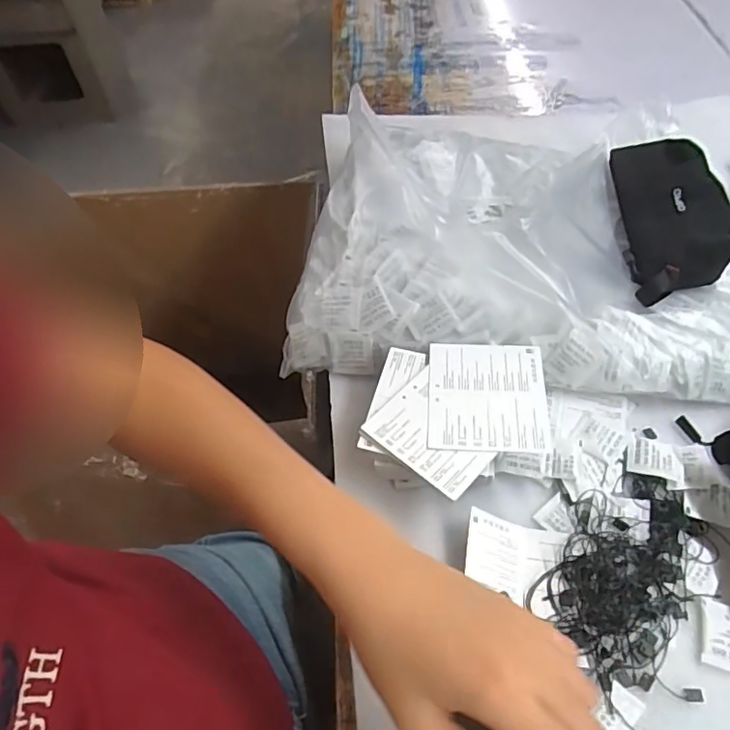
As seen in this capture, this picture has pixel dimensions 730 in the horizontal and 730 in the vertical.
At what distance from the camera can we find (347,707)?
34.6 centimetres

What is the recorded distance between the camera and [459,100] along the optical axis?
80.9 centimetres

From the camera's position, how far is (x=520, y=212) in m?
0.46

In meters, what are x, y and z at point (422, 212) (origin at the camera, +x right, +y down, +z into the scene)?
(0.052, -0.138, 0.507)

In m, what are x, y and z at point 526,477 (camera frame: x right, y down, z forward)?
(0.128, 0.089, 0.428)

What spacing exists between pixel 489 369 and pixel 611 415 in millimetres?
117

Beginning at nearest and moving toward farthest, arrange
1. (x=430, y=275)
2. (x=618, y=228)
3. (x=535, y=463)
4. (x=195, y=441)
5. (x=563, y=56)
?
(x=195, y=441) → (x=535, y=463) → (x=430, y=275) → (x=618, y=228) → (x=563, y=56)

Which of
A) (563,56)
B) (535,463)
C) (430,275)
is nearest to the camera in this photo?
(535,463)

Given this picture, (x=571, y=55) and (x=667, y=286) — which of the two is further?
(x=571, y=55)

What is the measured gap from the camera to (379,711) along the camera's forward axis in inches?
13.49

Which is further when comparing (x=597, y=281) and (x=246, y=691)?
(x=597, y=281)

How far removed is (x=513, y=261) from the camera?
46.3 centimetres

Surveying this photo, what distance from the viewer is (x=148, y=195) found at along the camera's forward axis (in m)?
0.98

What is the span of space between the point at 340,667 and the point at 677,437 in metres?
0.33

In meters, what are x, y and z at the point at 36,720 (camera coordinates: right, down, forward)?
(-0.140, 0.152, 0.229)

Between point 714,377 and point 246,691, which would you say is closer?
point 246,691

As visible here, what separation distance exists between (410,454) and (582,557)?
14.1cm

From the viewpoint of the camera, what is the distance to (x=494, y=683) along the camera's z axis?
0.21 m

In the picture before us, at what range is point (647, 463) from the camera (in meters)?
0.43

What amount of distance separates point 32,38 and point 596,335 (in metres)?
2.32

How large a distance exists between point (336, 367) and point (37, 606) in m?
0.31

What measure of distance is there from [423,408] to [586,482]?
5.46 inches

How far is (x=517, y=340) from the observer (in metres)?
0.46
